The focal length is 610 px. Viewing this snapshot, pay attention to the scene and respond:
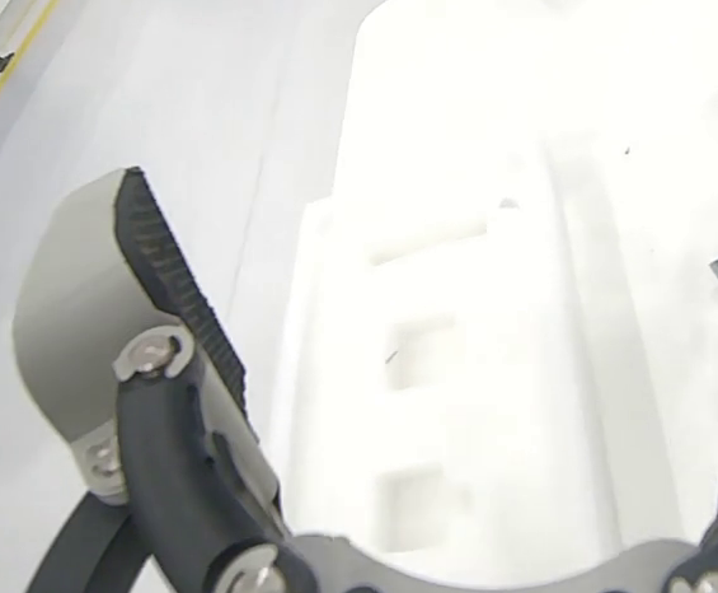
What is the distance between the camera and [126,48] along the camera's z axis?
2.593m

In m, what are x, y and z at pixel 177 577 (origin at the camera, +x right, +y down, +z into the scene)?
(-0.020, 0.031, 0.079)

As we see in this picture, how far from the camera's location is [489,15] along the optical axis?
1.855 feet

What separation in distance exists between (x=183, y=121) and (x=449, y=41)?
1.675m

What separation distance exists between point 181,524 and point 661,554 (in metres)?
0.055

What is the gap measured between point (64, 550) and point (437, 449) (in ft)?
0.936

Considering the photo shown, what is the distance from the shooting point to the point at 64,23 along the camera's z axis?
312.3 centimetres

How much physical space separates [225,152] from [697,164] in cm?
165.7

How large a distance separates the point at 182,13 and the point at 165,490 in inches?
109.88

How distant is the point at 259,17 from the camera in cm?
217.5

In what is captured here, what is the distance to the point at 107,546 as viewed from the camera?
93mm

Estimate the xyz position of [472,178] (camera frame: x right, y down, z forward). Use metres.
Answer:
(0.081, -0.085, 0.437)

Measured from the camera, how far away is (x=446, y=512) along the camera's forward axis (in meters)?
0.341

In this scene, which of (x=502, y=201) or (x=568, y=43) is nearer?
(x=502, y=201)

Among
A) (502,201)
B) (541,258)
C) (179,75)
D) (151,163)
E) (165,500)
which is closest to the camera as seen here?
(165,500)

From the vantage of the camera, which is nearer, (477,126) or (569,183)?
(569,183)

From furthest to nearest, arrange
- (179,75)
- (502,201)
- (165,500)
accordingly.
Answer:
(179,75)
(502,201)
(165,500)

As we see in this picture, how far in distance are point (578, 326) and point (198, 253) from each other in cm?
146.0

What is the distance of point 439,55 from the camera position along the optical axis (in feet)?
1.896

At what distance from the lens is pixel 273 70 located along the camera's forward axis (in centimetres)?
195.2

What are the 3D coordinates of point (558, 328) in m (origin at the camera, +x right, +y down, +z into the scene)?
(0.114, 0.020, 0.345)

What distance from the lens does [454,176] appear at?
0.446 m
